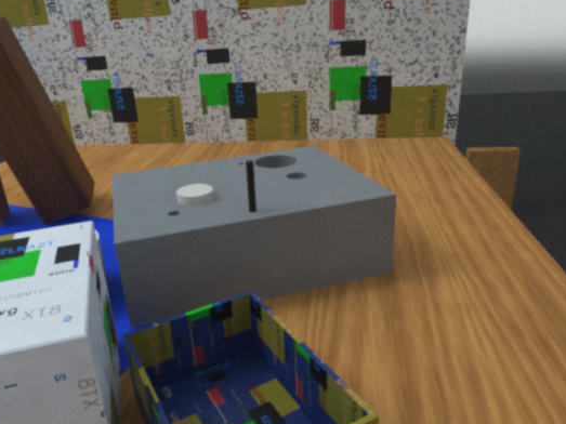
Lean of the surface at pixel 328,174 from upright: 90°
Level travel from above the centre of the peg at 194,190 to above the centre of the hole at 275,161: 4 inches
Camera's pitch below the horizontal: 23°
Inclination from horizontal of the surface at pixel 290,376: 90°
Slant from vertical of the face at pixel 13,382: 0°
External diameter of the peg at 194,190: 1 inch
